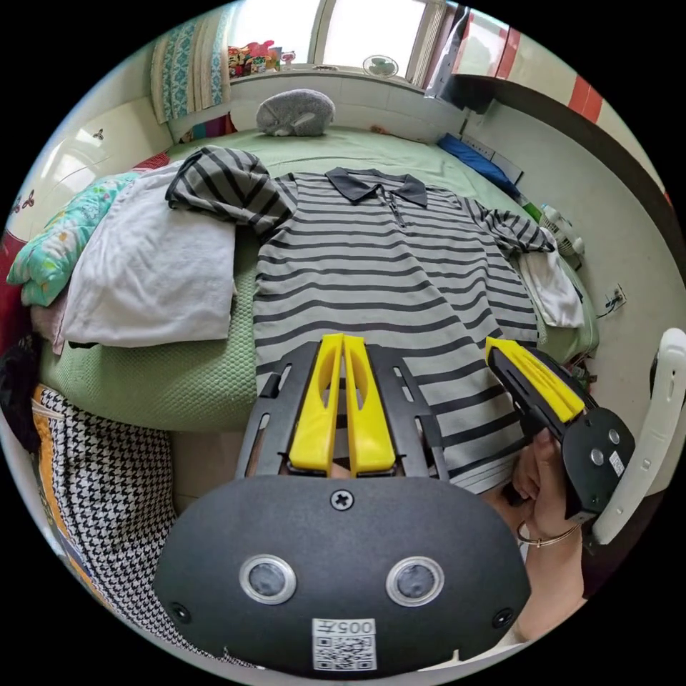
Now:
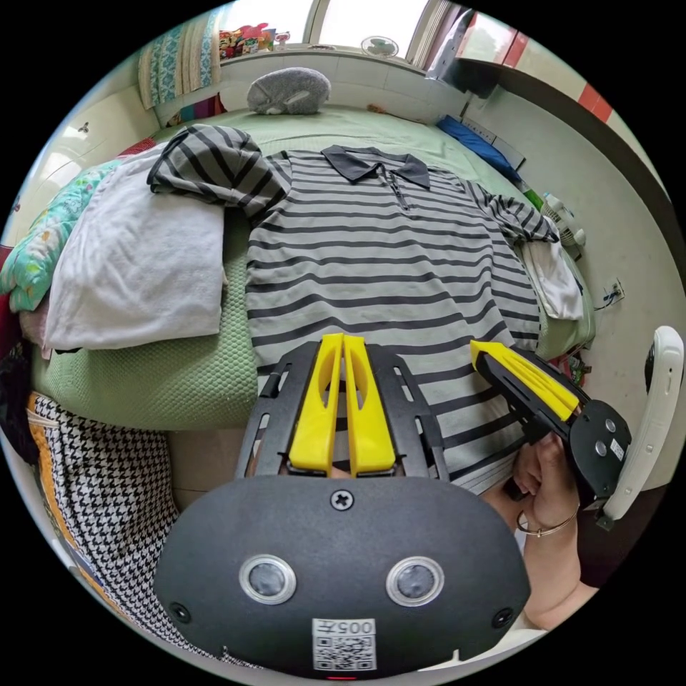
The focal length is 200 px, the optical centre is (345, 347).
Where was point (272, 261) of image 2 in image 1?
[279, 274]
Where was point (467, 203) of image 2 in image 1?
[463, 219]
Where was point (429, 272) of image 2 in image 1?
[426, 280]
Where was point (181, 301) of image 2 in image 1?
[195, 307]
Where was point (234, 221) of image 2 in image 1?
[244, 239]
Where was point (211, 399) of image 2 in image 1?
[217, 399]
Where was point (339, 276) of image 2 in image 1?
[340, 285]
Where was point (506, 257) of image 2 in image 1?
[502, 269]
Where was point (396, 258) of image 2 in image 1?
[393, 271]
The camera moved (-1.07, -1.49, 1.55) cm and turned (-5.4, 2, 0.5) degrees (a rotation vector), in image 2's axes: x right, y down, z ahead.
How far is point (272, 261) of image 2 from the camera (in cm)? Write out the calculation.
In image 1: (279, 274)
Lens distortion: too large to triangulate
Depth: about 23.7 cm
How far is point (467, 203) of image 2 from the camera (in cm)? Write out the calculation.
In image 1: (463, 219)
Lens distortion: too large to triangulate
Depth: about 33.9 cm
